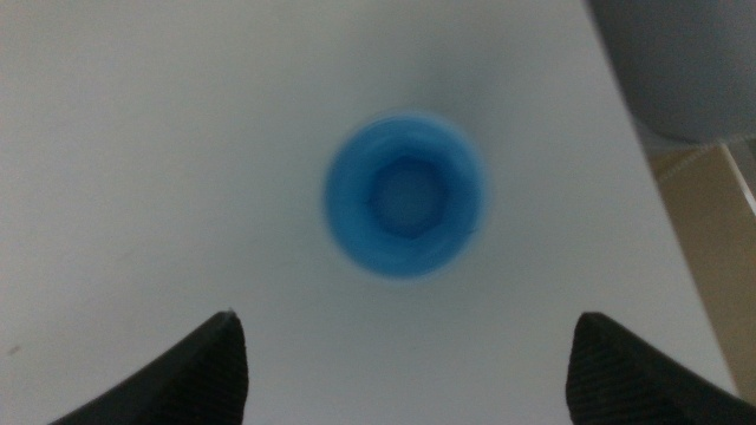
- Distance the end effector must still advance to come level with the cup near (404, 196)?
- 7.3 inches
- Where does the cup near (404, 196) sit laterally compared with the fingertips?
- right by 0.4 inches
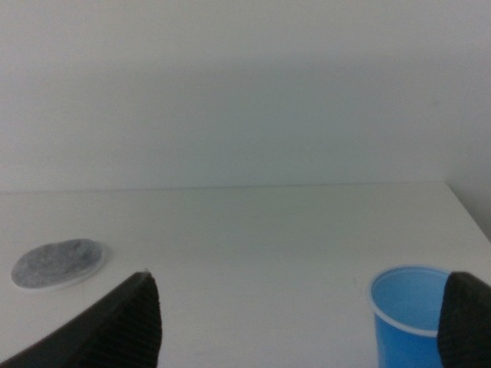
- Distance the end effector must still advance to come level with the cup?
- 6.7 inches
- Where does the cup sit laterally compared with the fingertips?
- right by 3.5 inches
